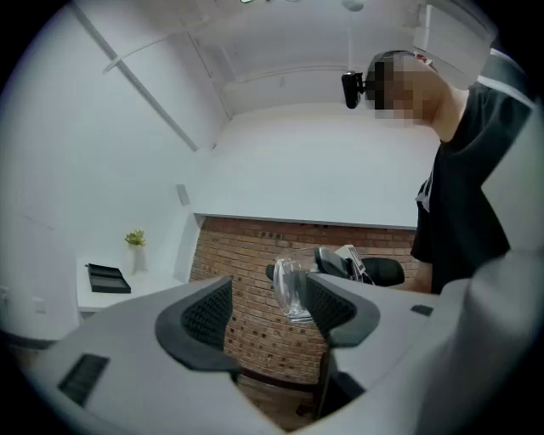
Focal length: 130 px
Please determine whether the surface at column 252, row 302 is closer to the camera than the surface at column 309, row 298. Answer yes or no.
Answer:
no
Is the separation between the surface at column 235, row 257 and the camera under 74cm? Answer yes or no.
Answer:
no
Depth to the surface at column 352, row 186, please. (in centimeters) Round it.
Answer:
88cm
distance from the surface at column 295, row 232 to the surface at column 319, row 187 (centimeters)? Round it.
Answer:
40cm
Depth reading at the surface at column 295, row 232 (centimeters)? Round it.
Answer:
102cm
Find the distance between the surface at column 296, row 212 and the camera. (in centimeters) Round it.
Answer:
93cm
